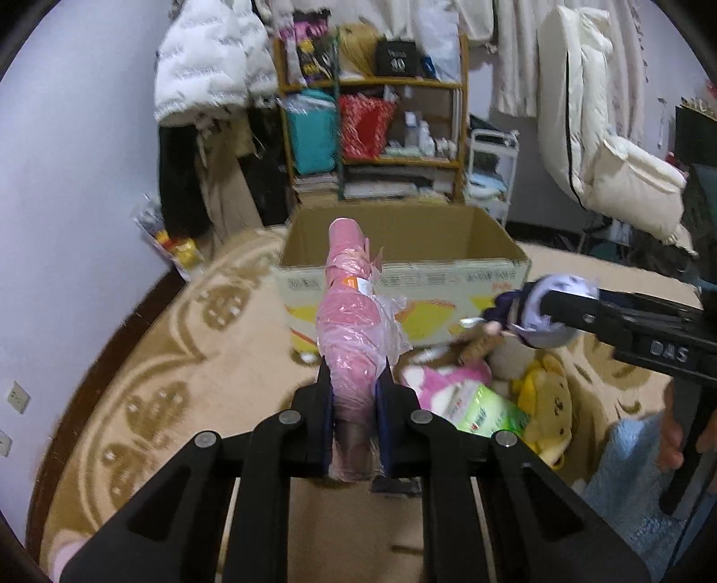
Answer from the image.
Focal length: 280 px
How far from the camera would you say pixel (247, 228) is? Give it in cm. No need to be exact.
I'd say 107 centimetres.
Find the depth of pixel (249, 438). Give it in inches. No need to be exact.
Depth: 3 inches.
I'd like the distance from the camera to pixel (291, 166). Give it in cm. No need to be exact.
Maybe 100 centimetres.
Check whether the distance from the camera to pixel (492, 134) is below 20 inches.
no
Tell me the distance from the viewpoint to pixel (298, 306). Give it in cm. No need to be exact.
Approximately 25 centimetres.
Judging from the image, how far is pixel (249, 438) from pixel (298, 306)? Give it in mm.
They're about 183 millimetres apart.
